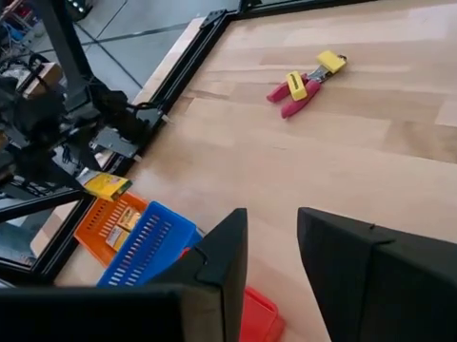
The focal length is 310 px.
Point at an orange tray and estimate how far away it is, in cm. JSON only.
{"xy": [92, 231], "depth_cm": 55.4}
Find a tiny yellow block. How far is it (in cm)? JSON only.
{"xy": [293, 77], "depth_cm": 49.0}
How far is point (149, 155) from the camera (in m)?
0.650
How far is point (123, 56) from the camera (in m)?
3.501
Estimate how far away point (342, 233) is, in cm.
7.6
